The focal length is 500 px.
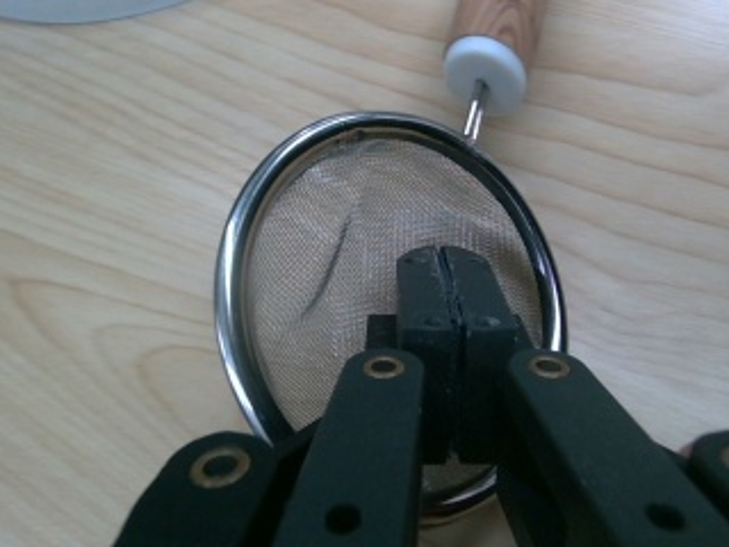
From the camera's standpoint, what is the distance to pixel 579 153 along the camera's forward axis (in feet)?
0.386

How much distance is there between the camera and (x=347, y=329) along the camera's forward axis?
98 millimetres

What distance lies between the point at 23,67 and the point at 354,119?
5.06 inches

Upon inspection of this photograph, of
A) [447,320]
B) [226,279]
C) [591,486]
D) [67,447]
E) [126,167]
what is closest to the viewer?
[591,486]

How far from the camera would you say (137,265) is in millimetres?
134

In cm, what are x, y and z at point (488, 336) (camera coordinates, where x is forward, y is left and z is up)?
(7.5, -1.9, -1.0)

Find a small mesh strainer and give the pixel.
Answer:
(383, 217)

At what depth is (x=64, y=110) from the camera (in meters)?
0.158

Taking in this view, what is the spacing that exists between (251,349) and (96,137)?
9.5 centimetres

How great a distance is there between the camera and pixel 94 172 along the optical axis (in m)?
0.147

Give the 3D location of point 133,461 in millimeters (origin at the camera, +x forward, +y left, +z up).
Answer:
(117, 52, -43)

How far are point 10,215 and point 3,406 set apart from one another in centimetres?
5.4

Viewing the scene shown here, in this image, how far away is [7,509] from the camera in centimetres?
11.9

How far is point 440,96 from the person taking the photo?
0.432ft

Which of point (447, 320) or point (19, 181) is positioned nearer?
point (447, 320)

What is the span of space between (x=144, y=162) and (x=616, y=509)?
14.2 cm

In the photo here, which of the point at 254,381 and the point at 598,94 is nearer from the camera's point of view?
the point at 254,381

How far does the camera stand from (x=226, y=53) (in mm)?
153
